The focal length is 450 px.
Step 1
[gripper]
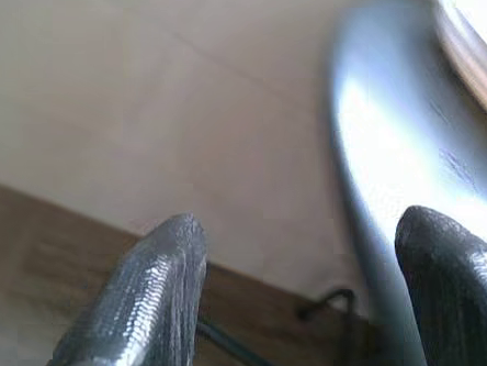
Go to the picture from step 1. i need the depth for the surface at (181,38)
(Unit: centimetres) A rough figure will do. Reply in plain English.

Roughly 58 centimetres.

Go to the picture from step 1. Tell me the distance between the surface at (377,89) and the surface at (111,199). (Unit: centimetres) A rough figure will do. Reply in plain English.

They're about 68 centimetres apart.

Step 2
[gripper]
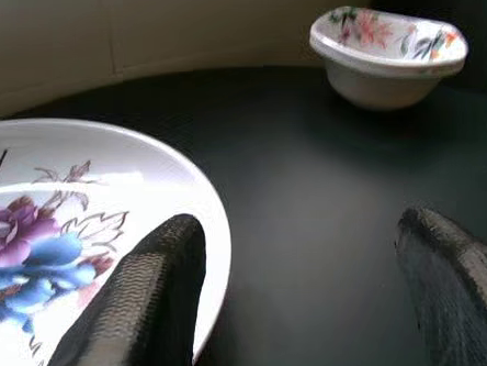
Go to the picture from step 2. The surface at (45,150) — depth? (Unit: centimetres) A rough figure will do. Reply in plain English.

The depth is 25 centimetres.

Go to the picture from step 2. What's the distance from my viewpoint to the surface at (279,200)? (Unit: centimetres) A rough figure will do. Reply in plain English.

Roughly 27 centimetres.

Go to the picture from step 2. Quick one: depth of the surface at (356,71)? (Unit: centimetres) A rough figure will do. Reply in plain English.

33 centimetres.

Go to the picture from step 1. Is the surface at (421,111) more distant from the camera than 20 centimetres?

Yes.

